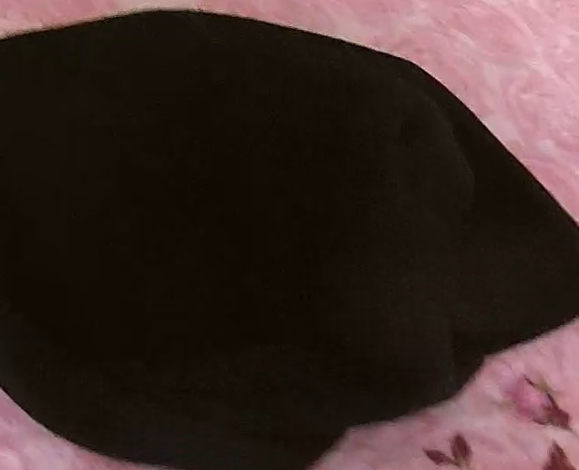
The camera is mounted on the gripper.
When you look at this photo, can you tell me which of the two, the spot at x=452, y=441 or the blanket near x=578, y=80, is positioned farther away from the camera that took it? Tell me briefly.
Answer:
Farther: the blanket near x=578, y=80
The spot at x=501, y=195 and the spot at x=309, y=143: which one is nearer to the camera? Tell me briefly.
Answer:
The spot at x=309, y=143, by the look of it.
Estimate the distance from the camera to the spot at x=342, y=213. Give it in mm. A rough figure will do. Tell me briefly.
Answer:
345 mm or so.
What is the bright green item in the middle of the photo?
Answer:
It's not green; it's a black item.
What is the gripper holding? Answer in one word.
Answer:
Nothing
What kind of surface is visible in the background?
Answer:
It is a soft-looking pink surface with a floral pattern.
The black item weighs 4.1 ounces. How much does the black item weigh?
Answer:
4.1 ounces
